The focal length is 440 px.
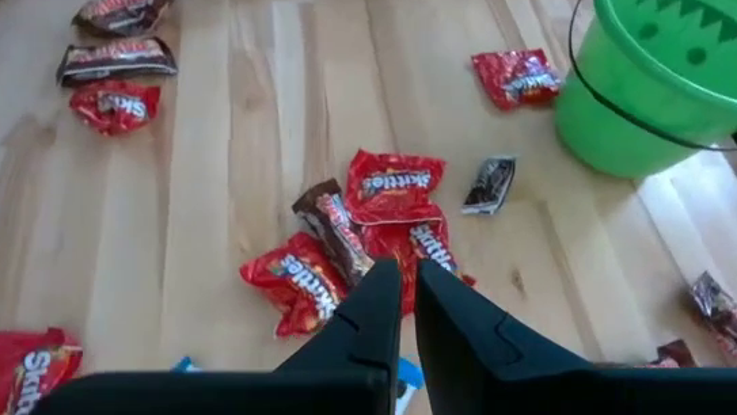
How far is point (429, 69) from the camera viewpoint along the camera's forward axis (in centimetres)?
43.6

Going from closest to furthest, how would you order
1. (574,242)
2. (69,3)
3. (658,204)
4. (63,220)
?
(63,220) < (574,242) < (658,204) < (69,3)

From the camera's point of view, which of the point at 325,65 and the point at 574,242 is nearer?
the point at 574,242

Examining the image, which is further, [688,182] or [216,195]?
[688,182]

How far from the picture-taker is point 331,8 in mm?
464

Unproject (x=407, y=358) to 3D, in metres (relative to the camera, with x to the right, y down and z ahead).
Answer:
(0.027, 0.103, 0.301)

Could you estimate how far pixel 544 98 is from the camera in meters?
0.431

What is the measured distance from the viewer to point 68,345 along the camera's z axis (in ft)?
0.885

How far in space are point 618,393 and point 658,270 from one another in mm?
389

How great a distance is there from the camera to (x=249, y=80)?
15.93 inches

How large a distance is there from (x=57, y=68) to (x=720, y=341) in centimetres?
58.8

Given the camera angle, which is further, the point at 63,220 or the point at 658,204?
the point at 658,204

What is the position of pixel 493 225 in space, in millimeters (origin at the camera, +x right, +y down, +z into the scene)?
(102, 15, 359)

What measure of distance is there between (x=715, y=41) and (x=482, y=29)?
21.0cm

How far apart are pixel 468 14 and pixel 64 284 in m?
0.454

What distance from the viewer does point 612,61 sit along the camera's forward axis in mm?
302

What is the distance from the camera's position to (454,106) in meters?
0.417

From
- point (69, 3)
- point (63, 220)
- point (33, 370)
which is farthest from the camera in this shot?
point (69, 3)

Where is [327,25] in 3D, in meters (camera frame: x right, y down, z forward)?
(-0.041, -0.187, 0.451)

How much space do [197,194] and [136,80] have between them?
130 millimetres

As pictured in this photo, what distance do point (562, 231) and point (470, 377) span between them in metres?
0.331

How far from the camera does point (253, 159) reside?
1.195 feet

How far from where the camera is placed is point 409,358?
0.302m
